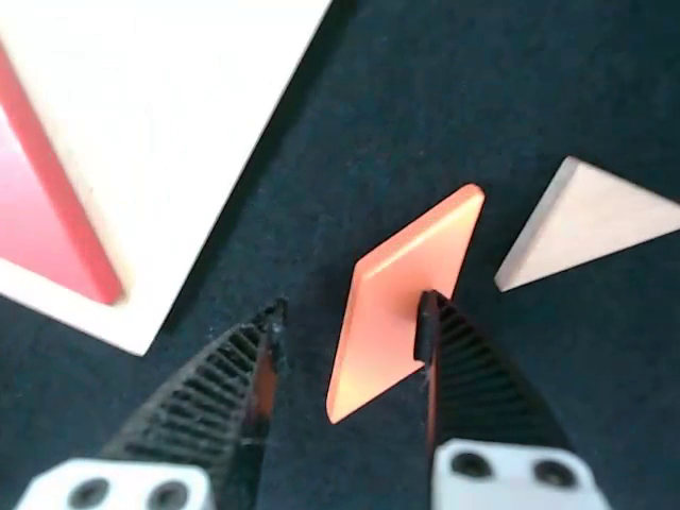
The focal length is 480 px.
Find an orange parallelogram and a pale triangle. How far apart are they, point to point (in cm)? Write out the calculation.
Orange parallelogram: at (404, 303), depth ≈ 12.9 cm
Pale triangle: at (590, 223), depth ≈ 11.6 cm
Gap in the image plane ≈ 4.7 cm
Depth gap = 12.9 - 11.6 = 1.3 cm
Straight-line distance = √(gap in the image plane² + depth gap²) = √(4.7² + 1.3²) = 4.9 cm
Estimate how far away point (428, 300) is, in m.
0.120
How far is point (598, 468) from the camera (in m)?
0.155
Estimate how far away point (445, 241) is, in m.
0.121
